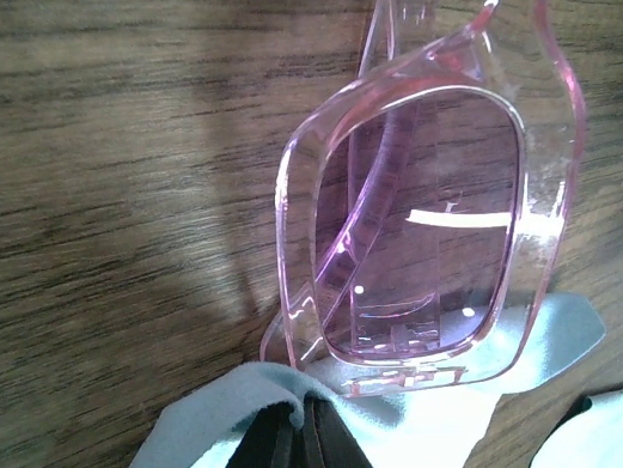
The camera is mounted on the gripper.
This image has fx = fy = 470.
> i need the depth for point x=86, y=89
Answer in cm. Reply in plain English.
The range from the camera to point x=86, y=89 is 6.1 cm.
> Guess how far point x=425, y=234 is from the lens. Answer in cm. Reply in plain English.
The z-distance from the camera to point x=425, y=234 is 11.0 cm.
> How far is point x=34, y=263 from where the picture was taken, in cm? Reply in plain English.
Point x=34, y=263 lies at roughly 6.4 cm from the camera.
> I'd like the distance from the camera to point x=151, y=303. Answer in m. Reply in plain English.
The estimated depth of point x=151, y=303 from the camera is 0.076 m.
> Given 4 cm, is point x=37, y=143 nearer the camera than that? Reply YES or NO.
NO.
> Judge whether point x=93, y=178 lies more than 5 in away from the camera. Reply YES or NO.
NO.
